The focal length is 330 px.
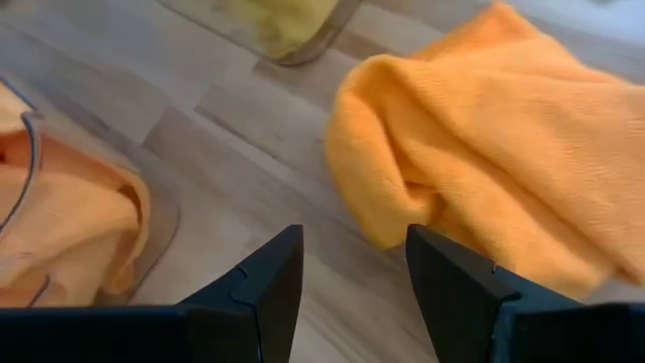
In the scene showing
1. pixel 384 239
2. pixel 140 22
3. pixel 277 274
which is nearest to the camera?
pixel 277 274

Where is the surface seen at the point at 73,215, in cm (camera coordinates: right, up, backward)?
(-12.7, -1.6, -16.3)

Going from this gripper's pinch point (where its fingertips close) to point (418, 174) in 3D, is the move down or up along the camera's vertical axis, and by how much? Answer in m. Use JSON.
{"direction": "up", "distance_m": 0.023}

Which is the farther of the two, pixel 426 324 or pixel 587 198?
pixel 587 198

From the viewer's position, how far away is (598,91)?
0.506 ft

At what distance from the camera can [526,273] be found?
0.140 metres

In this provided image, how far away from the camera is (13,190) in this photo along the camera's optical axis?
0.157 m

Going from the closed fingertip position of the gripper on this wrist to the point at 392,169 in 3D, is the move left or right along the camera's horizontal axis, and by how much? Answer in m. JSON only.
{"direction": "right", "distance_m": 0.024}

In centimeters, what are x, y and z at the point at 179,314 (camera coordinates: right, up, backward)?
(-1.5, -1.4, -3.5)

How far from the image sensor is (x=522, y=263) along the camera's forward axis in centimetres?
14.1

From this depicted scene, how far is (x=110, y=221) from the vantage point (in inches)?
6.85

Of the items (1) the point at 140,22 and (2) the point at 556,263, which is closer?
(2) the point at 556,263

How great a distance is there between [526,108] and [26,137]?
24.5 cm

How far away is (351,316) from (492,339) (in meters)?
0.135

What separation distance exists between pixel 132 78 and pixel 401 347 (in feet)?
0.917

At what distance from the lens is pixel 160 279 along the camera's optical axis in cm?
21.5

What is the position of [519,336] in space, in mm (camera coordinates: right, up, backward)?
(32, -25, -54)

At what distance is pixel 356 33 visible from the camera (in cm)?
23.3

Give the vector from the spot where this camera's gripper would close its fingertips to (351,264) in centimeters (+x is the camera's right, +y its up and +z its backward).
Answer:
(0.5, -3.0, -8.5)

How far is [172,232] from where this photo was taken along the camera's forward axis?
0.223 m

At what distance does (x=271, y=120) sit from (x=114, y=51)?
165 mm

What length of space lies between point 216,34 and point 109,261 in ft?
0.598

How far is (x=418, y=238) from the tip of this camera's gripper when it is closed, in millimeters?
22

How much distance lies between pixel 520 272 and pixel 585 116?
8.0 centimetres

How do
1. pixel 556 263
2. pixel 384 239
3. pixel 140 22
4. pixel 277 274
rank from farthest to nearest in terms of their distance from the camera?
pixel 140 22
pixel 384 239
pixel 556 263
pixel 277 274

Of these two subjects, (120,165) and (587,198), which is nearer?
(587,198)

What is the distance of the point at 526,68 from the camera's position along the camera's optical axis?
0.566 feet
